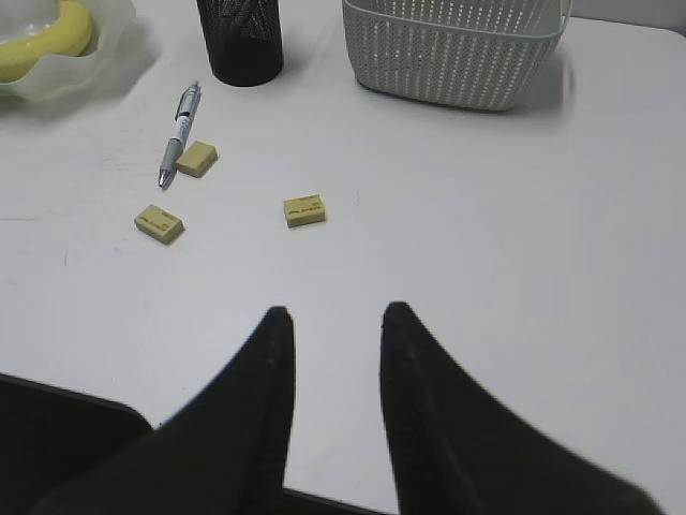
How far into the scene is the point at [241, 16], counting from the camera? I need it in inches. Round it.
I'd estimate 19in.
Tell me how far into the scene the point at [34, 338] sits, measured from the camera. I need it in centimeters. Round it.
37cm from the camera.
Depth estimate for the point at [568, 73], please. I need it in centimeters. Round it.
The point at [568, 73] sits about 56cm away.
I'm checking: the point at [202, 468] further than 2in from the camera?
yes
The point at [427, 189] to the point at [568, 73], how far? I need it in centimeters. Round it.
It comes to 23cm.
